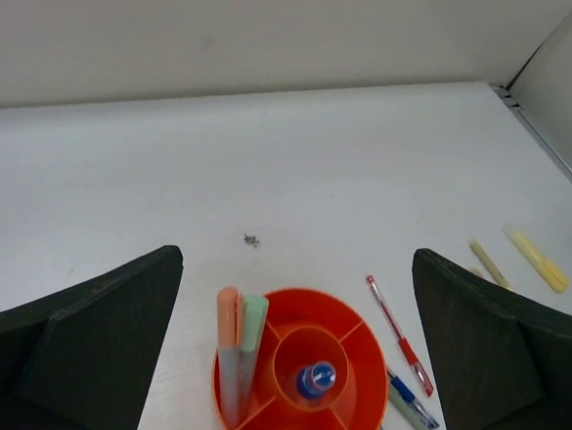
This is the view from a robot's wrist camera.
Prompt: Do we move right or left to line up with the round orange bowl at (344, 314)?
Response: The round orange bowl at (344, 314)? right.

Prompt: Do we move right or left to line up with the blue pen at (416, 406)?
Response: The blue pen at (416, 406)? right.

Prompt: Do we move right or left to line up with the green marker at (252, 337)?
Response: The green marker at (252, 337)? left.

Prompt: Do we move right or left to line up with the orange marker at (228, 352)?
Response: The orange marker at (228, 352)? left.

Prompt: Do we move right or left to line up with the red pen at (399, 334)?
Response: The red pen at (399, 334)? right.

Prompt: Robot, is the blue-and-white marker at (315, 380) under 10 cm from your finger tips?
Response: No.

